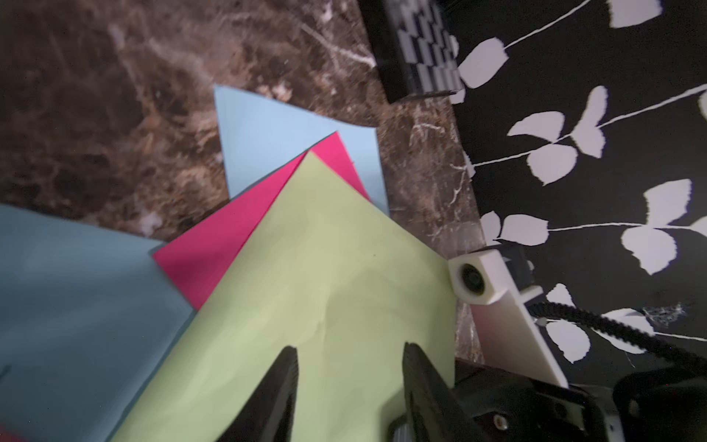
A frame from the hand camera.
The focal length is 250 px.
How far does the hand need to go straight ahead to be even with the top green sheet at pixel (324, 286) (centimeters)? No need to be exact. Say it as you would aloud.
six centimetres
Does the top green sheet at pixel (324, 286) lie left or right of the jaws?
left
